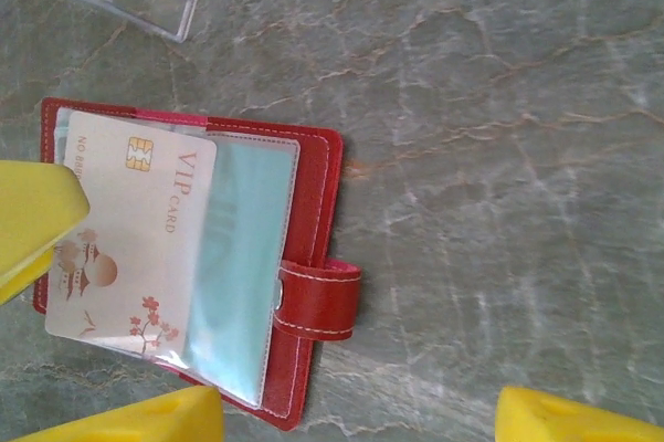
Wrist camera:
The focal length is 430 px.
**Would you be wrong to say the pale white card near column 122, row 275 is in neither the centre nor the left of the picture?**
yes

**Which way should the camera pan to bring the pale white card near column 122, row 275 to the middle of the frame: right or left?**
left

